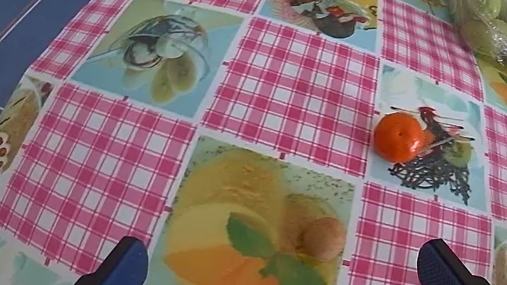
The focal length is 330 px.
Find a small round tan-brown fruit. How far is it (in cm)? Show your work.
Location: (323, 237)
Edges: (300, 231), (344, 245)
Apparent size = sqrt((344 - 300)**2 + (245 - 231)**2) = 46 px
Actual size ~ 2.7 cm
Depth = focal length * actual size / apparent size = 330 * 2.7 / 46 = 19.4 cm
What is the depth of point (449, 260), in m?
0.091
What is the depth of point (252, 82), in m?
0.253
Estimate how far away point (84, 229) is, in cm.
17.6
